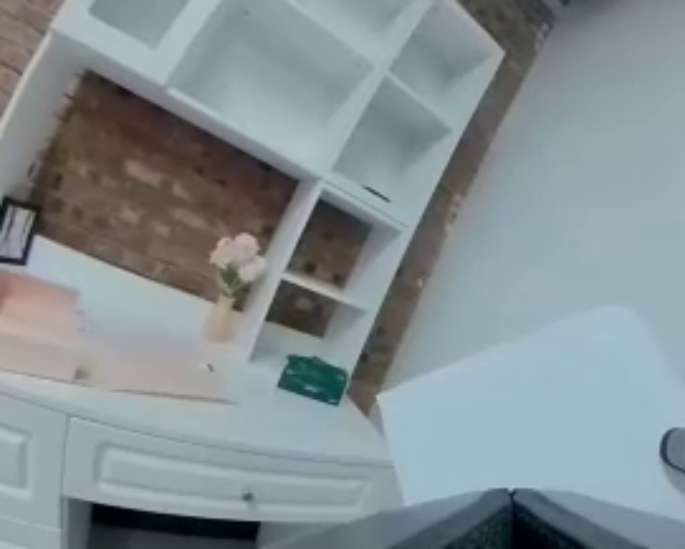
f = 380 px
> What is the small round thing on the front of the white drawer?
It is a drawer knob.
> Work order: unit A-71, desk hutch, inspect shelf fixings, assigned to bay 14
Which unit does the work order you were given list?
Unit A-71
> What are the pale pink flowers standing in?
A peach-coloured vase
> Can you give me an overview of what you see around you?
I see a white desk with drawers and a shelving hutch, set against a brick-patterned wall beside a plain pale wall. On the desk are some flowers, a dark green item, a dark-framed item and some flat peach-coloured things. The view is tilted, and part of a dark object shows at the bottom edge.
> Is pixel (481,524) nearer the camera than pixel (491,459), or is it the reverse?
pixel (481,524)
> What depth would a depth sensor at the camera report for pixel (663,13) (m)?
0.911
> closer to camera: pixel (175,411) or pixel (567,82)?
pixel (175,411)
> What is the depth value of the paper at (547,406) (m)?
0.201
